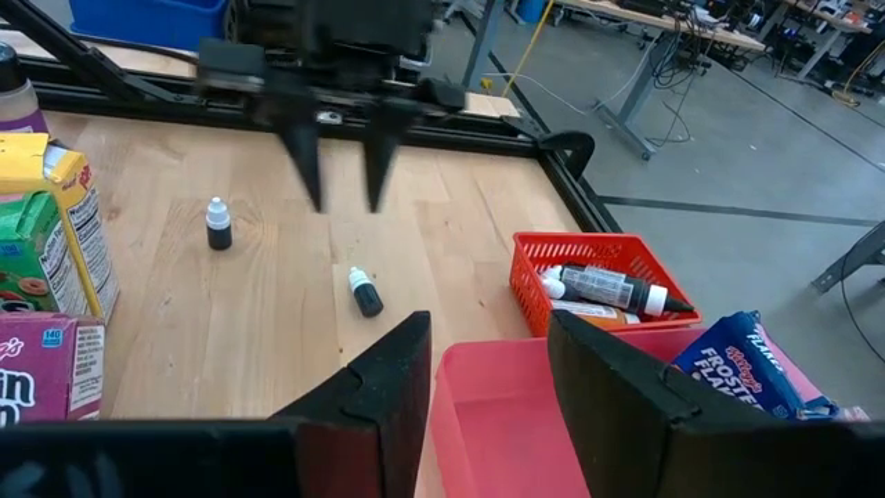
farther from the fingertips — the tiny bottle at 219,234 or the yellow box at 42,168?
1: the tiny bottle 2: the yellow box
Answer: 1: the tiny bottle
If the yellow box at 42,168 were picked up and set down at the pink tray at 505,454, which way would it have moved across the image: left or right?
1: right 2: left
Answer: 1: right
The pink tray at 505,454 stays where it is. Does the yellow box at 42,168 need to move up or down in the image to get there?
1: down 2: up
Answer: 1: down
